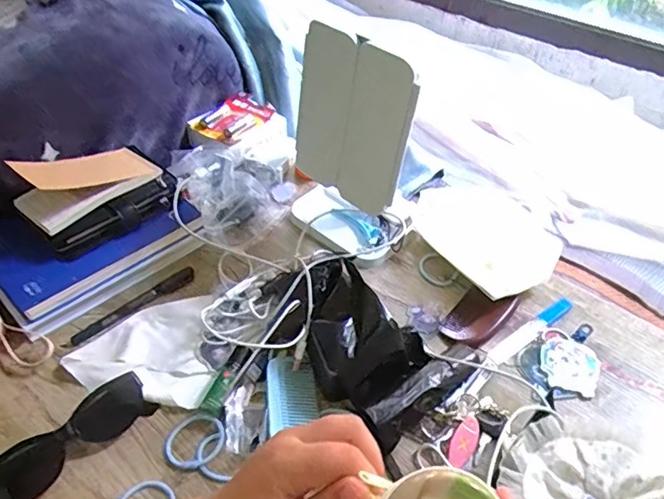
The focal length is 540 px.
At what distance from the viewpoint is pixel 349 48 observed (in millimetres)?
504

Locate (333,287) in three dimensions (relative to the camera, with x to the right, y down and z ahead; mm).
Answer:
(1, 36, 502)

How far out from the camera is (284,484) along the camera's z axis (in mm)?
294

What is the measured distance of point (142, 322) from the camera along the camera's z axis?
541mm

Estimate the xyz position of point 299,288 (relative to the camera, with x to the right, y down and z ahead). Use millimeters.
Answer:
(-31, 37, 504)

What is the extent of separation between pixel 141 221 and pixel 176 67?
22.1 centimetres

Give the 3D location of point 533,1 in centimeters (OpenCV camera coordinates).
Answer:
(85.3, -105.1, 227.5)

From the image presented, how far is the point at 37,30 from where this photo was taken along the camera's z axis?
2.066 feet

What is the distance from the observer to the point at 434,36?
4.019 feet

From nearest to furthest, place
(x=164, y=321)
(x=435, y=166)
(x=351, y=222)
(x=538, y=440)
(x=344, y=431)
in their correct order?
(x=344, y=431) → (x=538, y=440) → (x=164, y=321) → (x=351, y=222) → (x=435, y=166)

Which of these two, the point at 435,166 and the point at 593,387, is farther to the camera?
the point at 435,166

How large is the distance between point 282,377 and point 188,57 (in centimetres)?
44.4

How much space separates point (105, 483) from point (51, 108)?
0.428 m

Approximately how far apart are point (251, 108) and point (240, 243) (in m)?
0.235

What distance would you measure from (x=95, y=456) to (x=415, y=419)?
0.893 feet

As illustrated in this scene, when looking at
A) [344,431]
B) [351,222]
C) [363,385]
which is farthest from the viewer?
[351,222]

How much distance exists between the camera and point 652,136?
1.047 metres

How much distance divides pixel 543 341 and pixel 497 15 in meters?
0.891

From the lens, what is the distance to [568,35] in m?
1.123

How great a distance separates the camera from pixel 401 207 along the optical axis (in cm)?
66.4

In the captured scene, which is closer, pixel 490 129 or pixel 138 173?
pixel 138 173

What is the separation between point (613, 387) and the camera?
1.699ft
